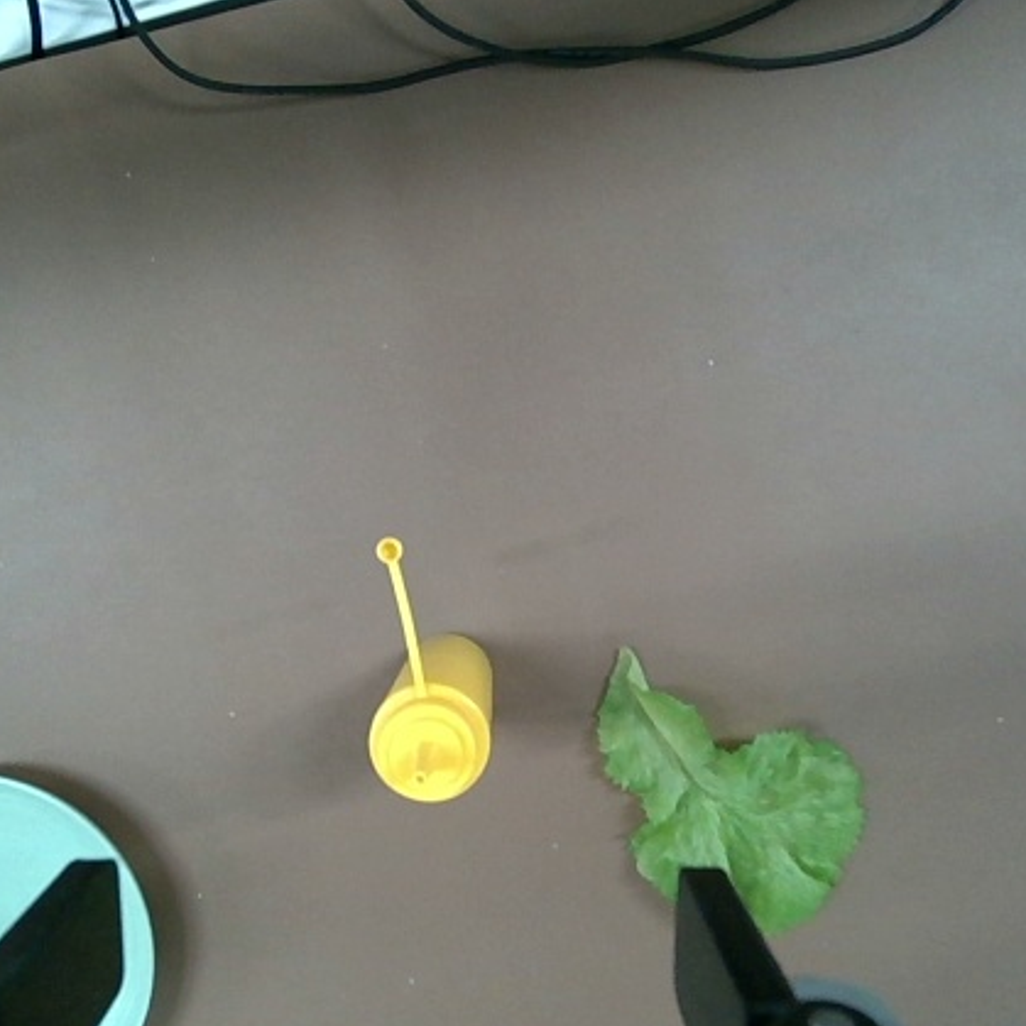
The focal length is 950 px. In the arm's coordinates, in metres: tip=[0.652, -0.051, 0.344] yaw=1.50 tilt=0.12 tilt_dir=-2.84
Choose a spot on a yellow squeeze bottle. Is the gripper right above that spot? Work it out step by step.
Yellow squeeze bottle: pixel (429, 723)
Going straight down, the gripper lands at: (462, 684)
Offset right in the picture ~ -0.011 m
Offset up in the picture ~ -0.010 m
Picture right, in the arm's axes = (cos(yaw), sin(yaw)) = (cos(1.50), sin(1.50)) = (0.071, 0.997)
Picture up, in the arm's axes = (-sin(yaw), cos(yaw)) = (-0.997, 0.071)
Move = offset right * picture right + offset up * picture up = -0.011 * (0.071, 0.997) + (-0.010) * (-0.997, 0.071) = (0.009, -0.012) m
Goal = tip + move = (0.652, -0.051) + (0.009, -0.012) = (0.661, -0.063) m
Distance to move = sqrt(0.009**2 + (-0.012)**2) = 0.015 m
Lined up (within 0.02 m)? 0.015 < 0.02, so yes
